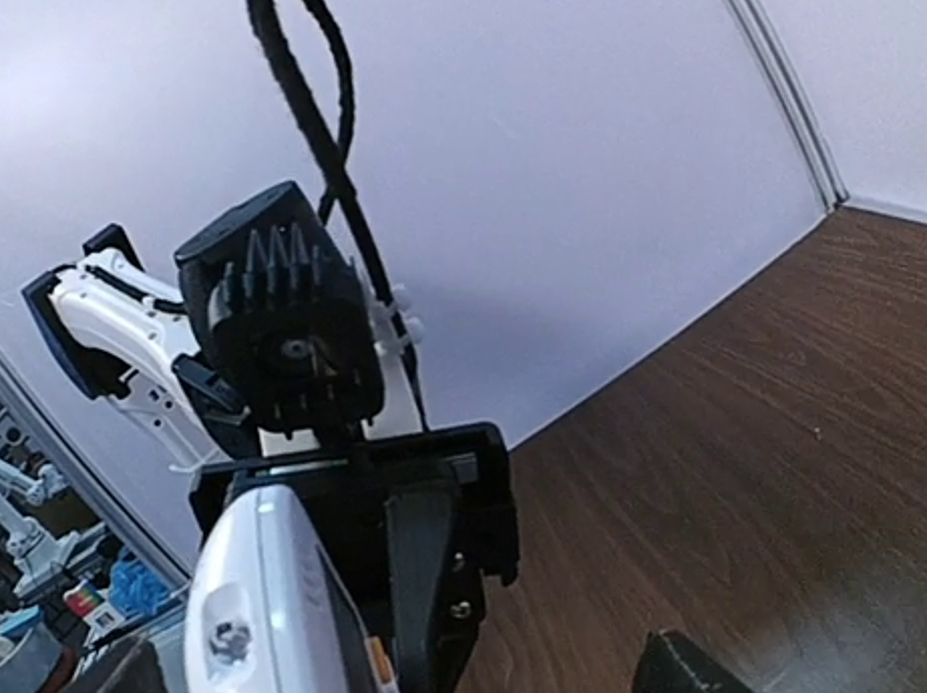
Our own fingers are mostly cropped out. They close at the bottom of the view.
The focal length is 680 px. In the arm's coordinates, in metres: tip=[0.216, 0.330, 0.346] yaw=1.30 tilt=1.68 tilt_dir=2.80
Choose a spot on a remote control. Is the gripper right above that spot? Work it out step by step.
Remote control: pixel (276, 661)
Where the gripper would land: (400, 680)
Gap right in the image ≈ 0.001 m
Gap up in the image ≈ -0.019 m, ignoring height (the point only appears above the landing spot because of the viewpoint)
Image right, in the arm's axes = (cos(yaw), sin(yaw)) = (cos(1.30), sin(1.30)) = (0.267, 0.964)
Image up, in the arm's axes = (-sin(yaw), cos(yaw)) = (-0.964, 0.267)
Move = gap right · image right + gap up · image up = 0.001 · (0.267, 0.964) + (-0.019) · (-0.964, 0.267) = (0.019, -0.004) m
New position = tip + move = (0.216, 0.330) + (0.019, -0.004) = (0.235, 0.326) m
Length of the move = √(0.019² + (-0.004)²) = 0.019 m
Lined up (within 0.02 m)? 0.019 < 0.02, so yes
